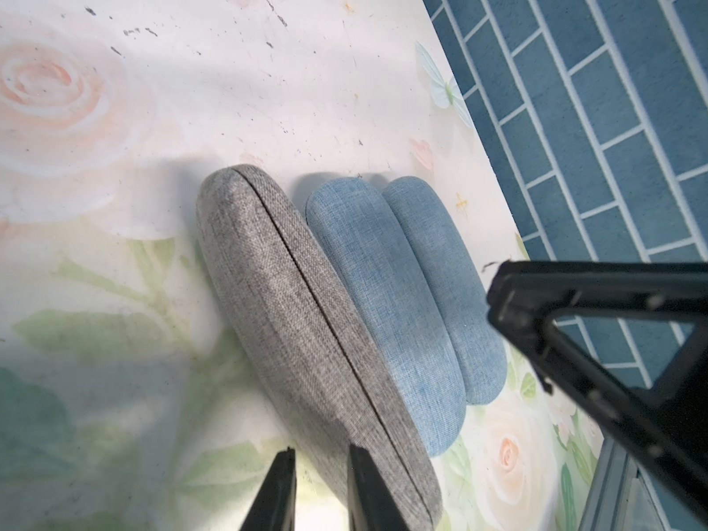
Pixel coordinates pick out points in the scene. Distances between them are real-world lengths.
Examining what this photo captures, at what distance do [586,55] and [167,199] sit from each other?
0.479 meters

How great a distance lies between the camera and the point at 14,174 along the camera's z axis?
4.00 inches

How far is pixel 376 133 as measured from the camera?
0.268 m

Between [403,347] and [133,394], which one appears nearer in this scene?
[133,394]

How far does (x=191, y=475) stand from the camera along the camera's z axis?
11.0 centimetres

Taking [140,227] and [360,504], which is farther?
[140,227]

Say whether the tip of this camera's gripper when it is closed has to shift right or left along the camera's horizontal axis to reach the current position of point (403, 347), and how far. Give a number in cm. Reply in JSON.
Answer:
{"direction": "right", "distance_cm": 3.5}

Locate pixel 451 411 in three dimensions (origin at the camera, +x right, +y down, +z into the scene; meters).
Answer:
(0.052, 0.075, 0.164)

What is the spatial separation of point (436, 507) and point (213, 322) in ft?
0.370

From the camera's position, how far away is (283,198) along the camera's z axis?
111mm

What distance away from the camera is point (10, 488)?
0.078 m

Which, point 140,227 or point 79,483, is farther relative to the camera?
point 140,227

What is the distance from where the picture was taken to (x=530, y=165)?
0.449 metres

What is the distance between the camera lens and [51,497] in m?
0.083

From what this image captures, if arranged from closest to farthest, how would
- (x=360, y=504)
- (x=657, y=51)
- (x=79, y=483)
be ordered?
(x=360, y=504) < (x=79, y=483) < (x=657, y=51)

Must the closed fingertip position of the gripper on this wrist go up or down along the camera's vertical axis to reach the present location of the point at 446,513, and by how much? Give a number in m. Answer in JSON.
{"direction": "down", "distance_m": 0.097}

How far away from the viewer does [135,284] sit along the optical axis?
117 millimetres

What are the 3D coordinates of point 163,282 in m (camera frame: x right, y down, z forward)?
(-0.086, 0.007, 0.124)

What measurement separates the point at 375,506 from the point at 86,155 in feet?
0.535

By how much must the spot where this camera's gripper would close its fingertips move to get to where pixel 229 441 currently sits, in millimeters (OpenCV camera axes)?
(-45, 17, 31)

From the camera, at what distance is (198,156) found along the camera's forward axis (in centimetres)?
15.3

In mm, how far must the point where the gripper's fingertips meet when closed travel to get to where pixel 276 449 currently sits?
57

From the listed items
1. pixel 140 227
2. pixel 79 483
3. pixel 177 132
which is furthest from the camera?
pixel 177 132

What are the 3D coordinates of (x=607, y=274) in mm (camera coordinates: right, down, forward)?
(66, 3, 87)

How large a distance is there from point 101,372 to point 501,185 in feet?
1.667

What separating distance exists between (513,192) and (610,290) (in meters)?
0.427

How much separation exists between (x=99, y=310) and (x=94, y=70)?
107mm
